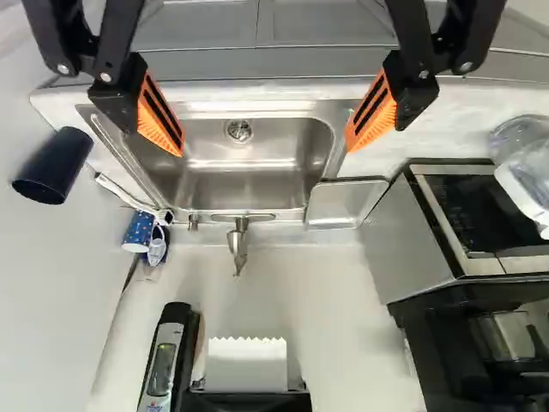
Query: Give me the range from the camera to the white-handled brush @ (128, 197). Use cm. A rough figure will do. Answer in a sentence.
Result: The white-handled brush @ (128, 197) appears at a camera distance of 69 cm.
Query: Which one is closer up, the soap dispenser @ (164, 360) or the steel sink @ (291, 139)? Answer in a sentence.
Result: The soap dispenser @ (164, 360) and the steel sink @ (291, 139) differ in depth, and the closer of them is the soap dispenser.
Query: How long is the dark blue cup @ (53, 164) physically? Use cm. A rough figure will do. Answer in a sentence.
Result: Judging from the image, the dark blue cup @ (53, 164) is about 18 cm long.
